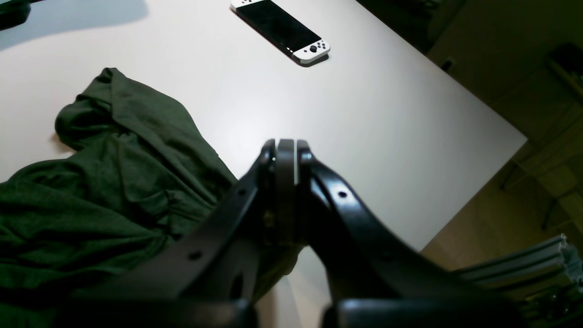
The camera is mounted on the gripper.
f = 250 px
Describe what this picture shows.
A black gripper reaches over a white table that holds a crumpled dark green cloth and a handheld game console.
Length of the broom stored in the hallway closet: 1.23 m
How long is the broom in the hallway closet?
1.23 m
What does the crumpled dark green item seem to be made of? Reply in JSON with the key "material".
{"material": "fabric"}
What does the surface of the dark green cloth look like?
It is plain dark green, with many folds and wrinkles.
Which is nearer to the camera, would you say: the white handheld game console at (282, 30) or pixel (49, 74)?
pixel (49, 74)
